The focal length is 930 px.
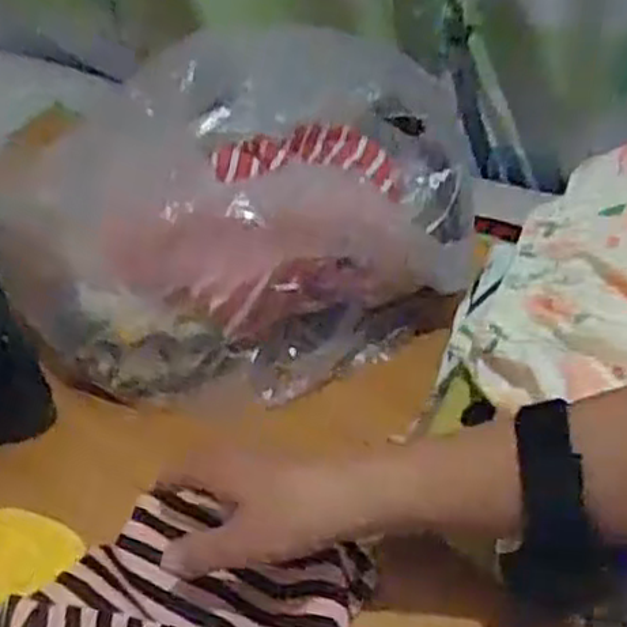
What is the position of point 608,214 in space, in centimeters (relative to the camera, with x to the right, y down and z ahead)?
(18.3, -6.2, 60.2)

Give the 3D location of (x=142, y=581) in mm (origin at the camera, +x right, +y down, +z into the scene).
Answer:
(-100, 156, 533)

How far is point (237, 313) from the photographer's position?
0.642m

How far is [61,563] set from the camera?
0.536 m

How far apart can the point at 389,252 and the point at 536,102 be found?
251 mm

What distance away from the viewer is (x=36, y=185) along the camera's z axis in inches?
24.56

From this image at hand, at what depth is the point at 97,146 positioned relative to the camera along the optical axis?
24.57 inches

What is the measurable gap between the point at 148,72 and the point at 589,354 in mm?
815

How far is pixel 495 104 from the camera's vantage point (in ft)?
2.621

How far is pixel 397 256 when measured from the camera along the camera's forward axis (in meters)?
0.637

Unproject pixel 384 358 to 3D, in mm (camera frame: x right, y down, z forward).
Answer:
(50, 32, 673)

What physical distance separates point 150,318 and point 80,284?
2.17 inches

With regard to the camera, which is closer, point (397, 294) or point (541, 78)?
point (397, 294)

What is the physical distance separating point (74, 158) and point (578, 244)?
0.329 metres

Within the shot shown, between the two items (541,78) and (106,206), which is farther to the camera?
(541,78)

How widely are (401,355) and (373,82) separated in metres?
0.206

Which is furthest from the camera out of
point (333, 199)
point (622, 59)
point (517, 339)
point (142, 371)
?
point (622, 59)

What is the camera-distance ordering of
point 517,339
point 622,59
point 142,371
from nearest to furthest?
point 517,339, point 142,371, point 622,59

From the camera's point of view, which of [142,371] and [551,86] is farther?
[551,86]

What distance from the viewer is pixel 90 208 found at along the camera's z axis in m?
0.631

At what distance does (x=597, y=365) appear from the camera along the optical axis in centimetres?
50.5

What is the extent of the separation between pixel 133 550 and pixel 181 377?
0.486 feet

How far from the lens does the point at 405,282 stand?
25.53 inches
